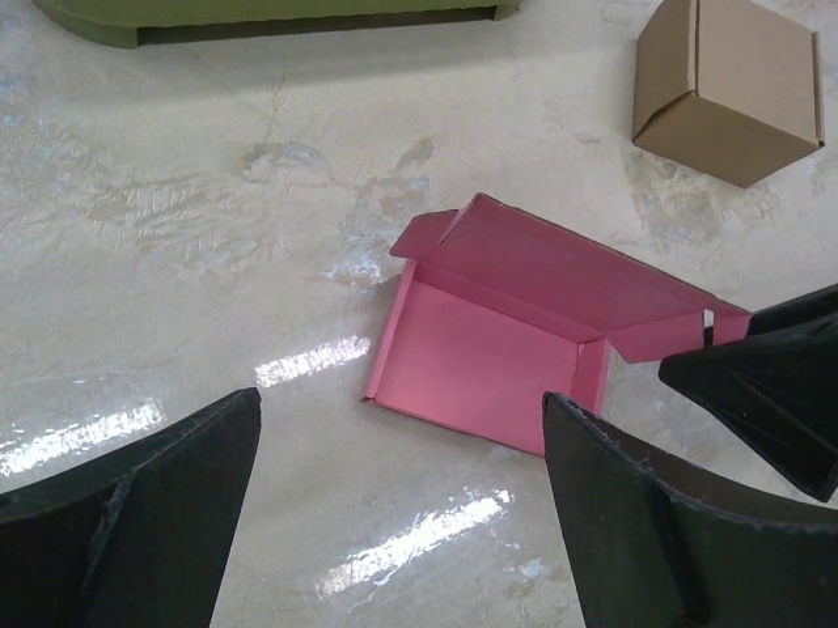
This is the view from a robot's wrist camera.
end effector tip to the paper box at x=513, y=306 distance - 16.4 centimeters.
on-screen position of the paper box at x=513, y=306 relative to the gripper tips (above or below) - Above.
